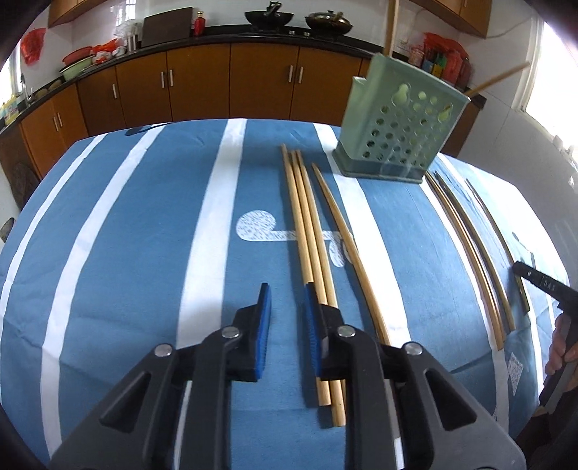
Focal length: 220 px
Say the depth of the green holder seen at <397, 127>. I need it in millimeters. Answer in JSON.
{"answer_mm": 189}
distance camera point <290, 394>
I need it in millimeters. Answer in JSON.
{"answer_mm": 103}
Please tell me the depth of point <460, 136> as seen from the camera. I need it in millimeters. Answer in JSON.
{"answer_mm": 1298}
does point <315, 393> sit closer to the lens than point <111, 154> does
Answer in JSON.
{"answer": true}
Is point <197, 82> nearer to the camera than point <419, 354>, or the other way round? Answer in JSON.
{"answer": "point <419, 354>"}
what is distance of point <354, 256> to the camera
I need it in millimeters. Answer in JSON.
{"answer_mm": 165}
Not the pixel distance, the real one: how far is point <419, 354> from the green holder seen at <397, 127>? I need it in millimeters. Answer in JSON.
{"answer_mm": 212}
